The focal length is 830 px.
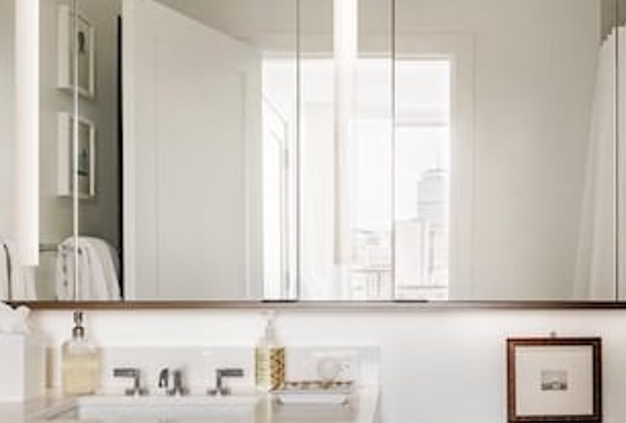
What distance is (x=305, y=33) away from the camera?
196 cm

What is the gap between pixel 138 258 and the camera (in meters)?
2.00

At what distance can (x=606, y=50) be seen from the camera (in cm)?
187

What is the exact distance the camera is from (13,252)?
6.68ft

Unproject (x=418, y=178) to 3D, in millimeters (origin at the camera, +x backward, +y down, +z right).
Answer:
(-1915, -75, 245)

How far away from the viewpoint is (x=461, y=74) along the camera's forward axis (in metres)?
1.92

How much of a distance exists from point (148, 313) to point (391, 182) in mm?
663

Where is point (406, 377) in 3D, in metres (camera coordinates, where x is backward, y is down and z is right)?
(-1.96, 0.40, 0.22)

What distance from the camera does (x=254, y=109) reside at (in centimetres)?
196

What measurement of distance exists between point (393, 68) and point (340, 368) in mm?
711

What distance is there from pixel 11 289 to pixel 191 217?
0.44 m

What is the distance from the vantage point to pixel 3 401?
1863 mm

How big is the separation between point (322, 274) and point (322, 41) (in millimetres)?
535

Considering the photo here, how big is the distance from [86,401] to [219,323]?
0.34 m

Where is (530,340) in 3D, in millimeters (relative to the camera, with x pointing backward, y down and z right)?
(-1894, 303, 512)

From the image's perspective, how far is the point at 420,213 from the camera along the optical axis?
75.2 inches

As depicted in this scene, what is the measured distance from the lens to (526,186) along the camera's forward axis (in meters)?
1.89

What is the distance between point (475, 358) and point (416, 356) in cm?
14
